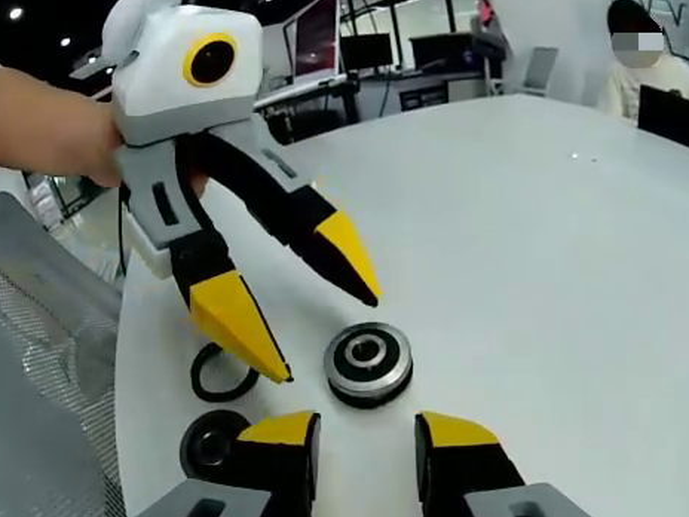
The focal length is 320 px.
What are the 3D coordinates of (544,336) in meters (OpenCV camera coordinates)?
(0.110, 0.044, 0.146)

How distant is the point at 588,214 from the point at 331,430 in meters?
0.283

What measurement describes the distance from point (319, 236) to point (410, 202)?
0.573 ft

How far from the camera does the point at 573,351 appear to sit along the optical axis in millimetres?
132

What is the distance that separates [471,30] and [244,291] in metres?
2.647

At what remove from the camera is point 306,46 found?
0.720 meters

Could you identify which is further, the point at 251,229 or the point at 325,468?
the point at 251,229

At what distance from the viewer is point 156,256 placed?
11.4cm

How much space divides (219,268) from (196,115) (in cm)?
7.7

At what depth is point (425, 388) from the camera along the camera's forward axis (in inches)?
5.52

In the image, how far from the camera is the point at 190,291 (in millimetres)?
110

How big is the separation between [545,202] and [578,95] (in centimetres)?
217.4

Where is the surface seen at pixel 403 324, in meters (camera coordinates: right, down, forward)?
(0.034, 0.039, 0.178)

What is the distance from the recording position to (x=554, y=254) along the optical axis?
197 mm

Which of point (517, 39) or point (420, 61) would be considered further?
point (420, 61)

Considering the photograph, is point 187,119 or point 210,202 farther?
point 210,202

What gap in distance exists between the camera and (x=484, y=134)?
0.471m

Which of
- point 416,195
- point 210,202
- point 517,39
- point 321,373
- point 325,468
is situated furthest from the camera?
point 517,39

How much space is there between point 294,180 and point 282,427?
0.390 ft

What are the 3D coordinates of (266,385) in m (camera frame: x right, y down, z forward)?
(-0.044, 0.069, 0.159)

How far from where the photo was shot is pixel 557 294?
0.166 meters

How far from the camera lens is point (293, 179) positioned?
161mm

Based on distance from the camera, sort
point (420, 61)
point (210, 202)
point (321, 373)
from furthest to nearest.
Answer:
point (420, 61) → point (210, 202) → point (321, 373)
